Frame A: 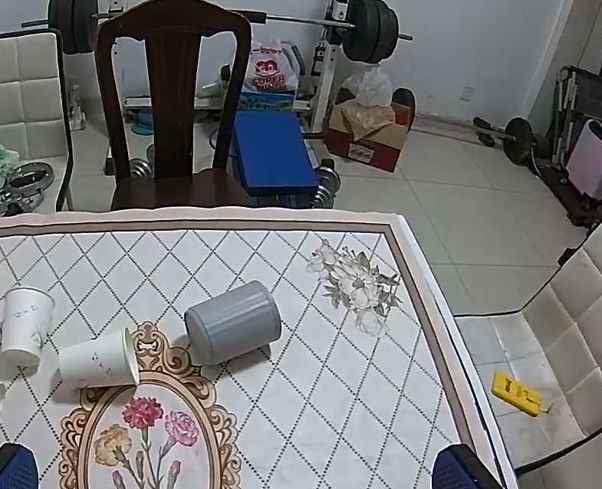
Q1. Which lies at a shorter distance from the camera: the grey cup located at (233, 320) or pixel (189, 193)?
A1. the grey cup located at (233, 320)

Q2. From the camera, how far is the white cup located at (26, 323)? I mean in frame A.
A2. 0.52 metres

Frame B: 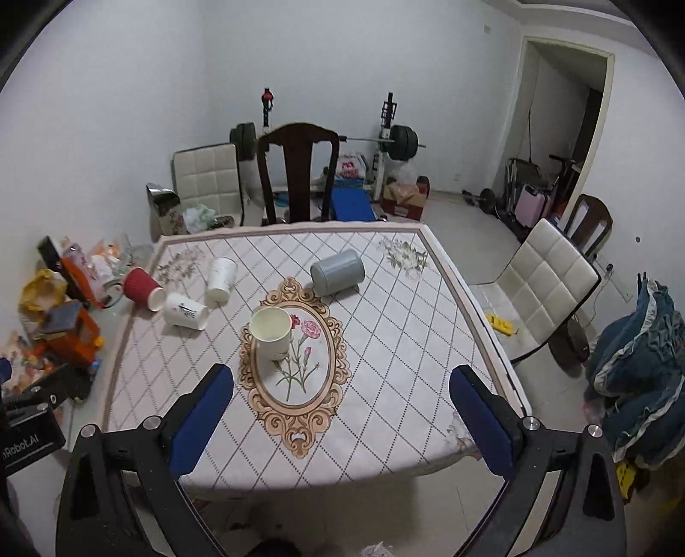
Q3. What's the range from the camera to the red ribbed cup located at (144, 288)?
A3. 0.50 metres

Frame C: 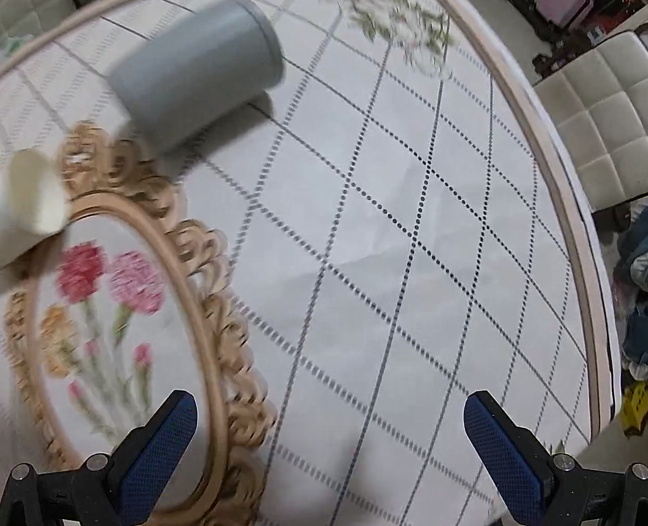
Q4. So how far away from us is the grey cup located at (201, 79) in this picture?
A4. 0.16 metres

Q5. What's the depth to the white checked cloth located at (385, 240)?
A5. 0.22 metres

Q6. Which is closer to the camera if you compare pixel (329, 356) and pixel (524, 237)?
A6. pixel (329, 356)

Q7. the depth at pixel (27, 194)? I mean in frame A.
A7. 1.20 metres

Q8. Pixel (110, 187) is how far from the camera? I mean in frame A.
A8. 1.92 metres

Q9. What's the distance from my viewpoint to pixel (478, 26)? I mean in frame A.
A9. 2.49 metres

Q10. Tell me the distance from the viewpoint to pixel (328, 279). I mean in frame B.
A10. 0.57 metres

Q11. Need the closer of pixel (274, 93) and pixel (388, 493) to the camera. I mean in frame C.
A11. pixel (388, 493)

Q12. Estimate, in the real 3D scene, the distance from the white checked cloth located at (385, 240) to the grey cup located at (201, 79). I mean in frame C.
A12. 0.16 metres

